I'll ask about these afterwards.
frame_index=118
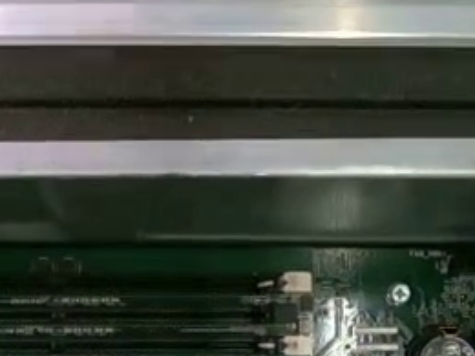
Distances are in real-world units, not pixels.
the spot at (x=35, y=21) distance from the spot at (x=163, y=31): 4.9 centimeters
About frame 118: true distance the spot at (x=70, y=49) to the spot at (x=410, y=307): 18.9 centimeters
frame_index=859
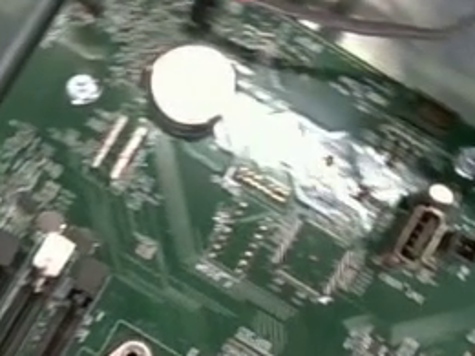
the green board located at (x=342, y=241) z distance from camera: 19.1 centimeters
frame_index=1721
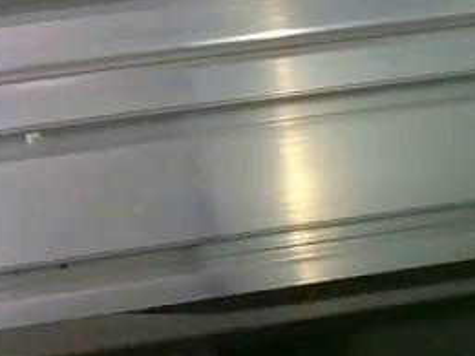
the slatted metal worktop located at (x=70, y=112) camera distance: 21.5 centimeters
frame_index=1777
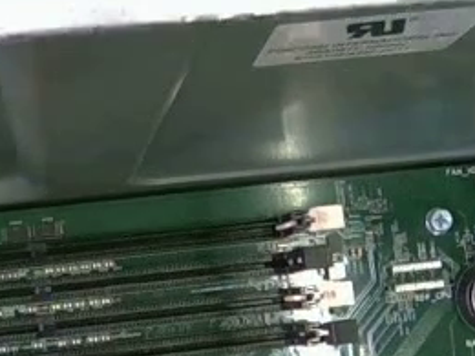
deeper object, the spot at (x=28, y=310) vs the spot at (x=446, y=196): The spot at (x=446, y=196)
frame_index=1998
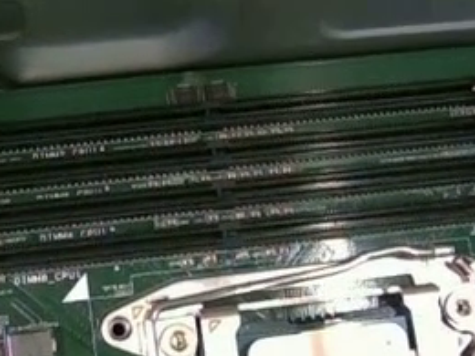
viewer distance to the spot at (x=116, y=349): 16.6 centimeters
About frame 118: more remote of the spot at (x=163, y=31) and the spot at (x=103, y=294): The spot at (x=163, y=31)
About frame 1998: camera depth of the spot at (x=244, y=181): 18.3 centimeters
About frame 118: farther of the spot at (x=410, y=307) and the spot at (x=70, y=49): The spot at (x=410, y=307)
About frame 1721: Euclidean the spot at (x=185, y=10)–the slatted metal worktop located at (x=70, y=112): 4.7 centimeters
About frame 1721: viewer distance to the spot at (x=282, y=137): 23.0 centimeters
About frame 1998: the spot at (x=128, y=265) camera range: 17.3 centimeters
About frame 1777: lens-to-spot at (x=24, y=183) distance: 18.0 centimeters
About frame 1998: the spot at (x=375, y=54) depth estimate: 20.1 centimeters
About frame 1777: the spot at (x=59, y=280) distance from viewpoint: 19.4 centimeters
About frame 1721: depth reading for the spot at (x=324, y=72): 23.6 centimeters
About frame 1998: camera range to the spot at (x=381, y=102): 19.6 centimeters
